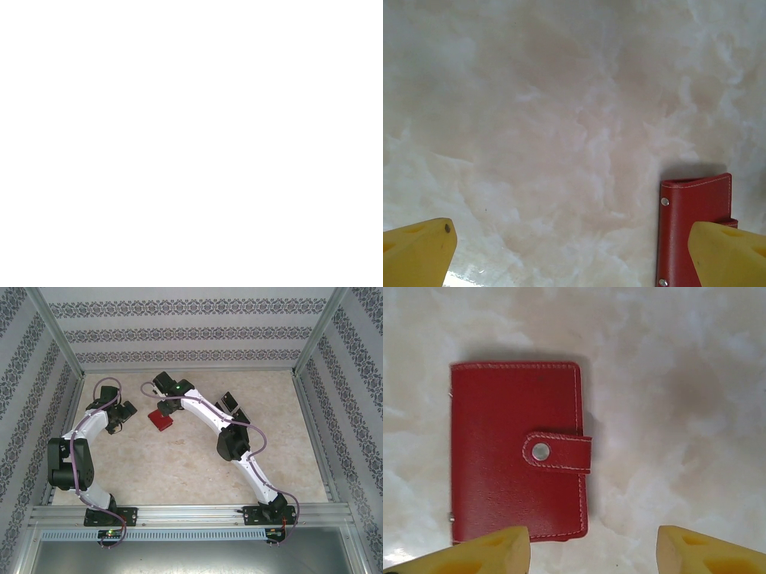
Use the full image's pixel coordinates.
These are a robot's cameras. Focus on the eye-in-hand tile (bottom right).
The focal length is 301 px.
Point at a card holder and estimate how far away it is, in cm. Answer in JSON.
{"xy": [516, 451], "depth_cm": 17.0}
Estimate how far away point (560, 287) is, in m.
0.191
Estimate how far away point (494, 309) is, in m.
0.188
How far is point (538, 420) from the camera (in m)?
0.172
